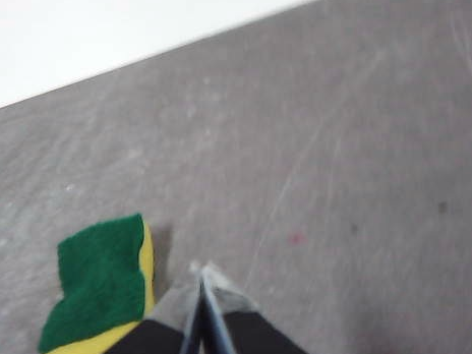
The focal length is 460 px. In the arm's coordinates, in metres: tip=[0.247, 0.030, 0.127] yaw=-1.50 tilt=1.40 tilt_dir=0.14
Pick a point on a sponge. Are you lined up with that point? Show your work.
Sponge: pixel (107, 258)
Going straight down, the gripper lands: below the picture
Offset right in the picture ≈ -0.095 m
Offset up in the picture ≈ 0.135 m
Picture right, in the arm's axes = (cos(yaw), sin(yaw)) = (cos(-1.50), sin(-1.50)) = (0.071, -0.997)
Picture up, in the arm's axes = (-sin(yaw), cos(yaw)) = (0.997, 0.071)
Move = offset right · picture right + offset up · picture up = -0.095 · (0.071, -0.997) + 0.135 · (0.997, 0.071) = (0.128, 0.104) m
Target = tip + move = (0.247, 0.030) + (0.128, 0.104) = (0.375, 0.134) m
Length of the move = √(0.128² + 0.104²) = 0.165 m
Lined up (within 0.02 m)? 0.165 ≥ 0.02, so no
